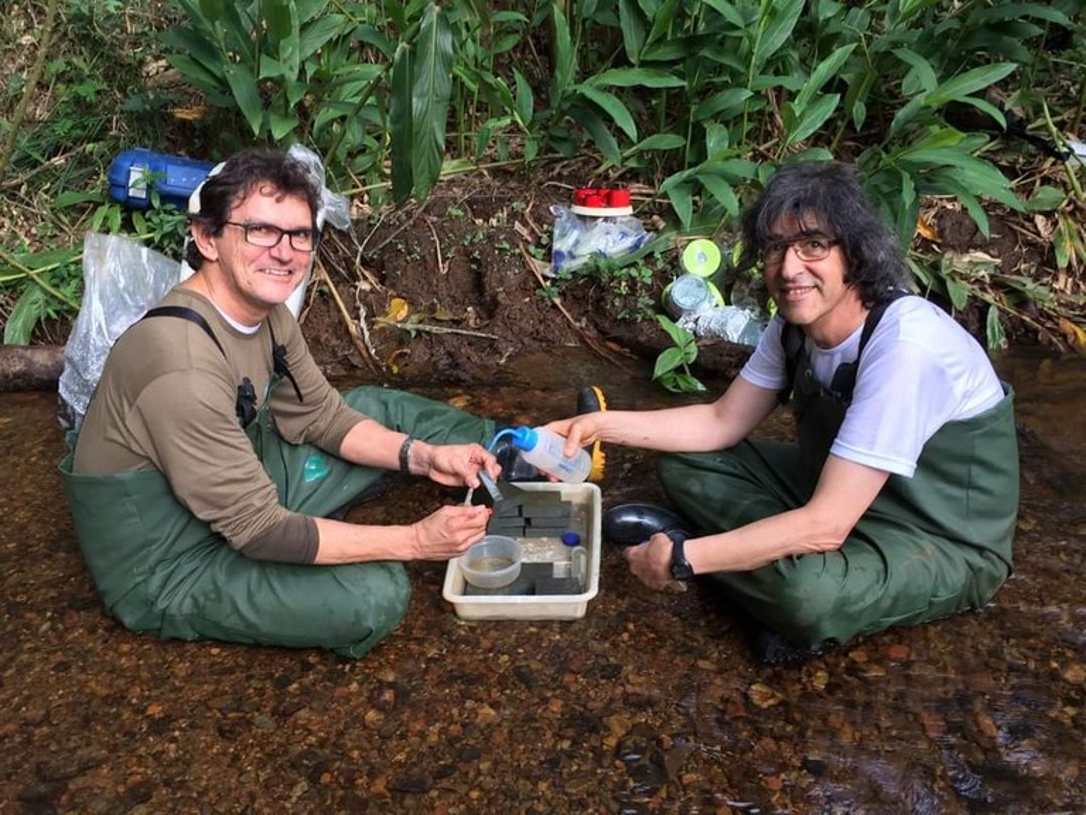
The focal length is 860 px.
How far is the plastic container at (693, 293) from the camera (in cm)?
410.2
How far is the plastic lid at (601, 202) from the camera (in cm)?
422.3
